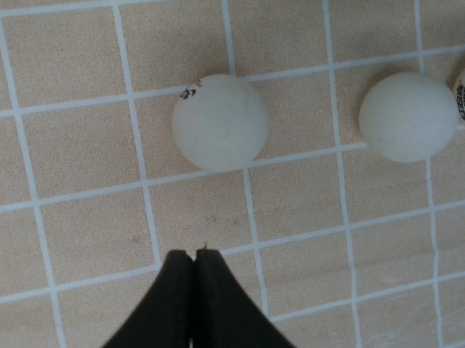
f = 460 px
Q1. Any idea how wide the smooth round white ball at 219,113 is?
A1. 3.8 cm

